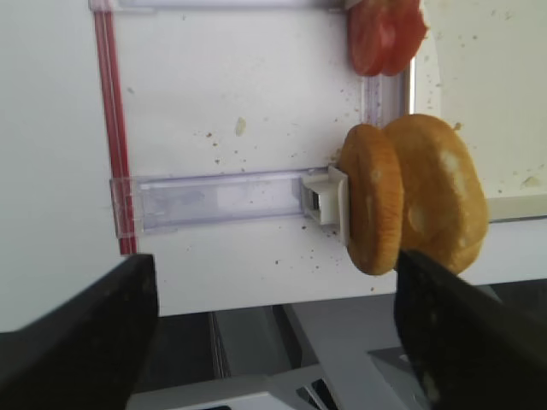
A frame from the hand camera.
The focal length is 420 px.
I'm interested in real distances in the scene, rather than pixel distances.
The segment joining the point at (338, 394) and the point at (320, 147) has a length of 0.342m.
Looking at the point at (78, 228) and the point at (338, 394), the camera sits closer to the point at (78, 228).
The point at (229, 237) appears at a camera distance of 0.288m.
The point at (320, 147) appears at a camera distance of 0.285m.
